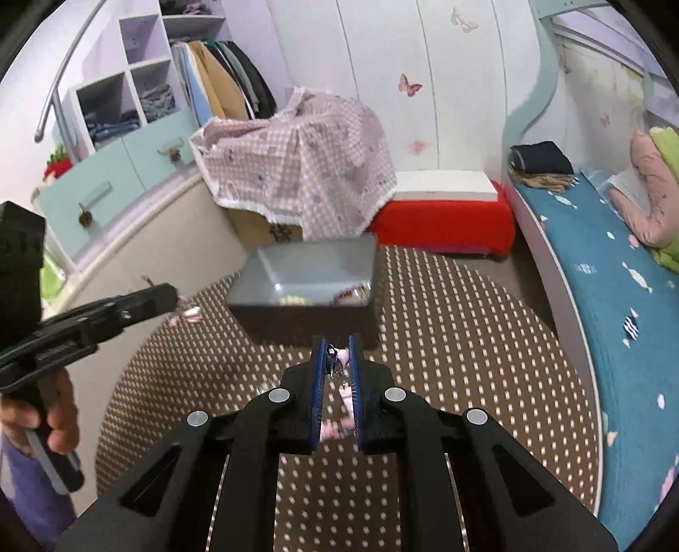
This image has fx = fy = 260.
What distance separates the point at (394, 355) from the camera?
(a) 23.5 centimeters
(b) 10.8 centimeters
(a) 23.5 centimeters
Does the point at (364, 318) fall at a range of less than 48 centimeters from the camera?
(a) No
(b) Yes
(b) Yes
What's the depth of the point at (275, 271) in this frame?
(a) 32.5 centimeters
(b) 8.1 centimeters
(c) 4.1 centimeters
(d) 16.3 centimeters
(a) 32.5 centimeters
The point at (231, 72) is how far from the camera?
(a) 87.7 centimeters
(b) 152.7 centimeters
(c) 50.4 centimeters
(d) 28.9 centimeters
(a) 87.7 centimeters
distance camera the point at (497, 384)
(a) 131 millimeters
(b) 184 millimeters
(b) 184 millimeters
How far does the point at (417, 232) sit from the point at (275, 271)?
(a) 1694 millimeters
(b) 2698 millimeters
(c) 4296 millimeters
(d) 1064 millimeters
(d) 1064 millimeters
